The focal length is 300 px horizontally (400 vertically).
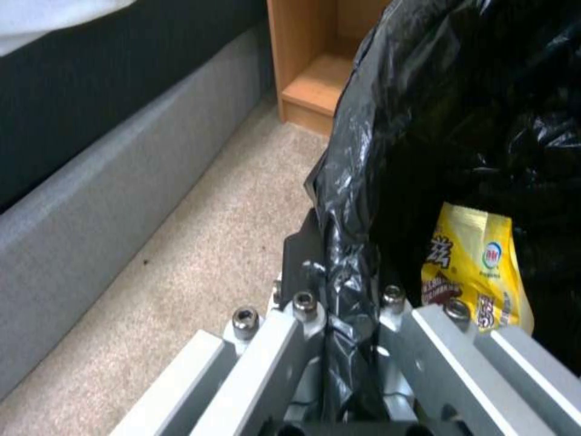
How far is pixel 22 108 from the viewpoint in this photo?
369 millimetres

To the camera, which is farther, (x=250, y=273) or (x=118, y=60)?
(x=250, y=273)

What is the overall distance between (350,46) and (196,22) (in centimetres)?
47.7

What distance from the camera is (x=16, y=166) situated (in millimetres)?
387

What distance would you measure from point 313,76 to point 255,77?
0.15 metres

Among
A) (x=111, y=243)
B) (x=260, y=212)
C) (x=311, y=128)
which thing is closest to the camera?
(x=111, y=243)

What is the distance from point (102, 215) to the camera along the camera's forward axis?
1.622ft

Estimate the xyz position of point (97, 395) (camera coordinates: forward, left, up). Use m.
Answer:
(0.451, 0.298, -0.201)

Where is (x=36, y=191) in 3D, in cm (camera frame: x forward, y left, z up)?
(41.7, 36.4, 3.3)

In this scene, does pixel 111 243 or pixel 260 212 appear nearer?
pixel 111 243

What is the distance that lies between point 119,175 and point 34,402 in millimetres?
295

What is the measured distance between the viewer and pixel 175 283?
0.55 meters

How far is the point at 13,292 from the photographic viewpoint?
0.41 meters

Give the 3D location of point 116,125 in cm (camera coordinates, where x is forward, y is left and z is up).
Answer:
(48.2, 28.6, 11.9)

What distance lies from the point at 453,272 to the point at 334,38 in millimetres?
788

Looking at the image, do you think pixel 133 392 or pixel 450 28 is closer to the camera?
pixel 450 28

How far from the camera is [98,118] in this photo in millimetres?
452

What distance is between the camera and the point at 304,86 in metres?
0.75

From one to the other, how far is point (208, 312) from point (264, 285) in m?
0.10

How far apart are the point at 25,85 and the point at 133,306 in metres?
0.30

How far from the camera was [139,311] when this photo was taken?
52.4cm

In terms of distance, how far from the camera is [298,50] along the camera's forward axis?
2.458 feet

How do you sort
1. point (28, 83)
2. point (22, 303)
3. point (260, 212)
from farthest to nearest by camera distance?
point (260, 212)
point (22, 303)
point (28, 83)
